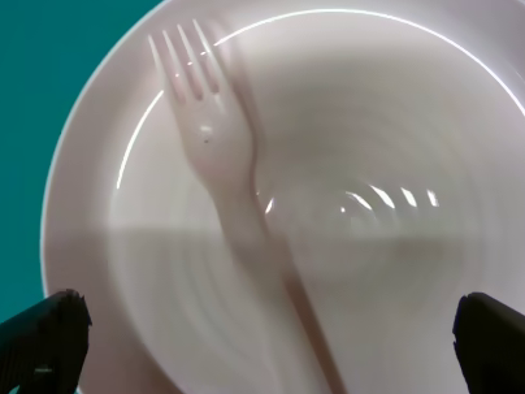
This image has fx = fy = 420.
Left/right direction to push the fork at (x=229, y=174) to the plate at (x=404, y=122): right.
best vertical move in the frame to get closer to the plate at (x=404, y=122): up
